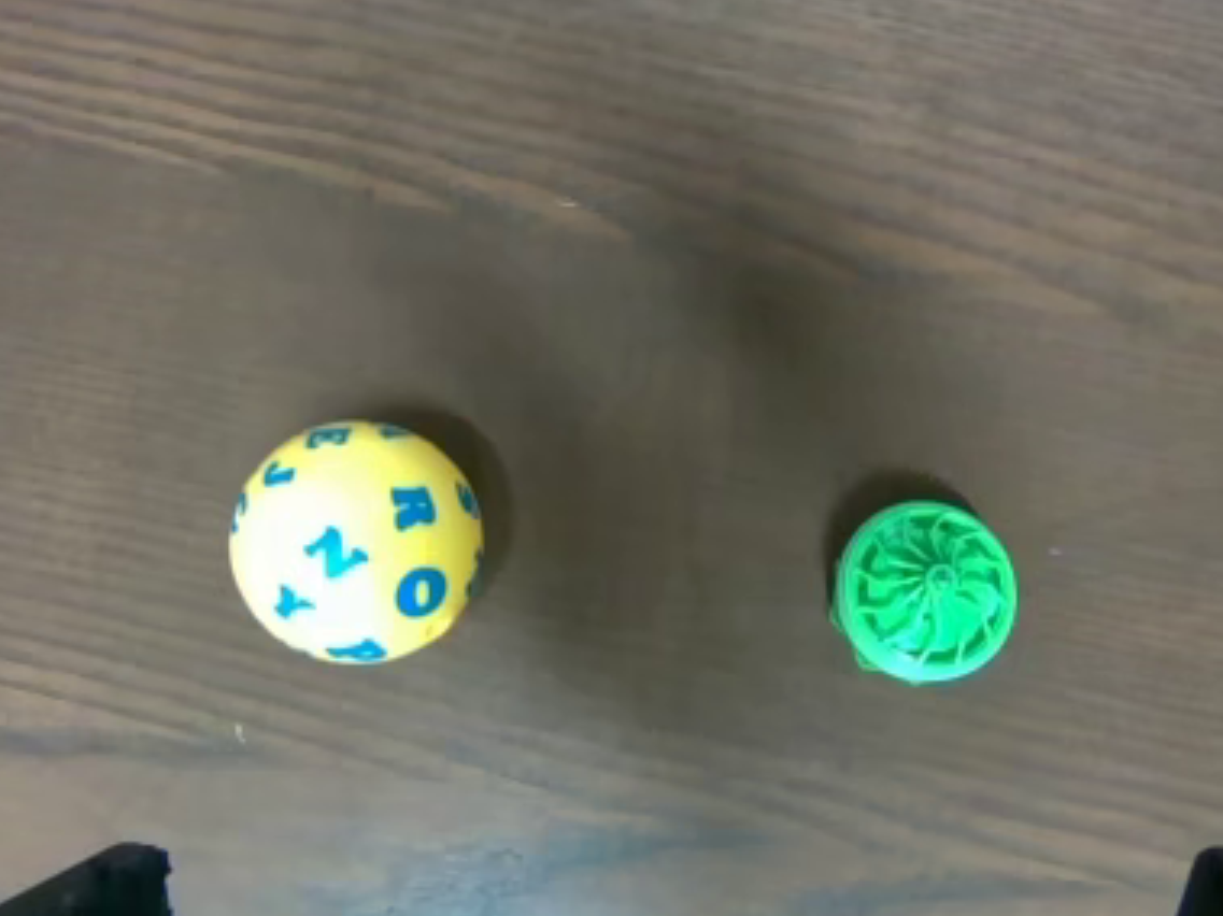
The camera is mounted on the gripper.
The span of the yellow ball from edge to edge is 6.1 cm.
From the viewpoint of this photo, the yellow ball is 25.6 cm away.
